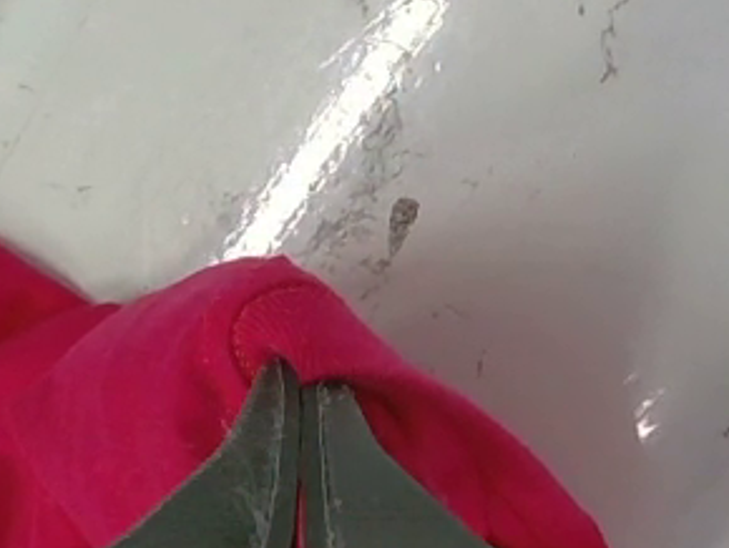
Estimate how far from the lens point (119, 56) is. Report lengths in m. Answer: Around 0.28 meters.
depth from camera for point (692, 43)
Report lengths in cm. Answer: Around 22 centimeters.
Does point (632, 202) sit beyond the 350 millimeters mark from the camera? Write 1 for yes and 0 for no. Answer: 0
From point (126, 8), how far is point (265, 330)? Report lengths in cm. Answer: Around 16 centimeters.
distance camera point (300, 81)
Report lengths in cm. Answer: Around 26 centimeters.
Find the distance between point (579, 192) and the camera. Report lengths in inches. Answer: Around 9 inches.
